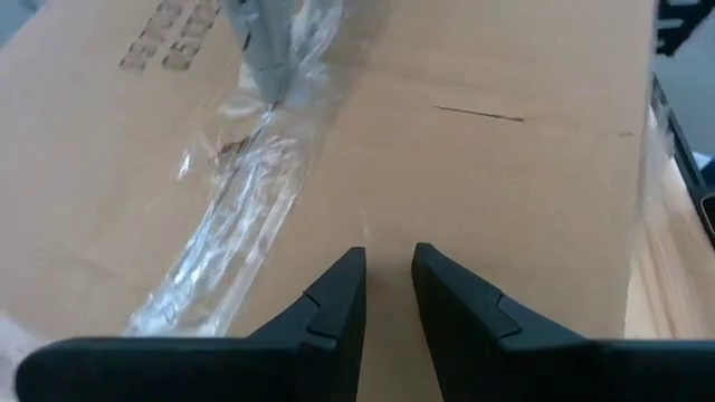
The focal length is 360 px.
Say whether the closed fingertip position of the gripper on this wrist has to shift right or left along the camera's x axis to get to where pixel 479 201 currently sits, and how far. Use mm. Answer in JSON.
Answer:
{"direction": "right", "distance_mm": 30}

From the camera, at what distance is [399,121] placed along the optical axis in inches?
5.50

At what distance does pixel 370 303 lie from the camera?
0.11 m

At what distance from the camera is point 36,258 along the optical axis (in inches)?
5.35

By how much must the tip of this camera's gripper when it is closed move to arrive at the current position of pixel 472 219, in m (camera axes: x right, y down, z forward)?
(0.027, -0.014, 0.010)

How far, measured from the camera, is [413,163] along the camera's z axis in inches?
5.17

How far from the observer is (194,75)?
0.16 metres

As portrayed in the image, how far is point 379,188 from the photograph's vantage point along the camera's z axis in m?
0.13

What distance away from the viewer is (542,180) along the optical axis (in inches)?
4.79

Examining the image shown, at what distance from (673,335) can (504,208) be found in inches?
12.74

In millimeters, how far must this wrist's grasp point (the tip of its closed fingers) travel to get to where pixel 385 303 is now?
11

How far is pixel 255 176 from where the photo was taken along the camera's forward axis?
0.13m

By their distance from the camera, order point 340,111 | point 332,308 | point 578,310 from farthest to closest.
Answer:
point 340,111 > point 578,310 > point 332,308

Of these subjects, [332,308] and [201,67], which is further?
[201,67]

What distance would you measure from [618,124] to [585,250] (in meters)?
0.05

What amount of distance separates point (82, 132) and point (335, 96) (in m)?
0.11

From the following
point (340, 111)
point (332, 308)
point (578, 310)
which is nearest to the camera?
point (332, 308)

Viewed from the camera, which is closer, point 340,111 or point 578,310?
point 578,310

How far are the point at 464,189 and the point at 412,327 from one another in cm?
5.0

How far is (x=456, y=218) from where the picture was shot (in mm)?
120

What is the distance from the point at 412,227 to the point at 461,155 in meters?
0.03

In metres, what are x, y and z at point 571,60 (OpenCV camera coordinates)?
(0.083, -0.056, 0.140)

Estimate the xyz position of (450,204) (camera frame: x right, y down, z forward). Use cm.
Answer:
(3.1, 0.0, 12.3)

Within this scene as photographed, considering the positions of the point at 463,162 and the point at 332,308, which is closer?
the point at 332,308

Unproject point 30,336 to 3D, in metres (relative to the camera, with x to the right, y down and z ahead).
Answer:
(-0.114, 0.046, 0.124)

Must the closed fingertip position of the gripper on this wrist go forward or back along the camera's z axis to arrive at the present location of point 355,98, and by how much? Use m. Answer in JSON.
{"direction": "forward", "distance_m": 0.037}
